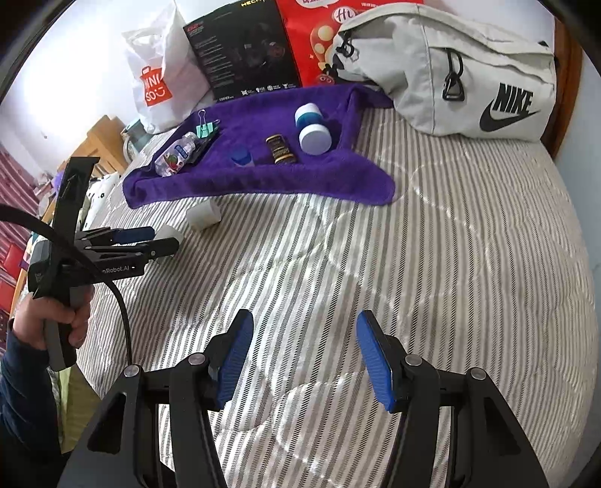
Query: Give me the range from the camera to the point at (350, 288).
Result: 17.8cm
Query: What's the distance from my viewpoint to the point at (295, 258)?
Result: 20.1cm
Query: Checking: how far is the point at (422, 380) from the point at (184, 80)?
Result: 59.2cm
Query: how far is the point at (163, 408) from the point at (295, 258) in real life
Result: 19.9cm
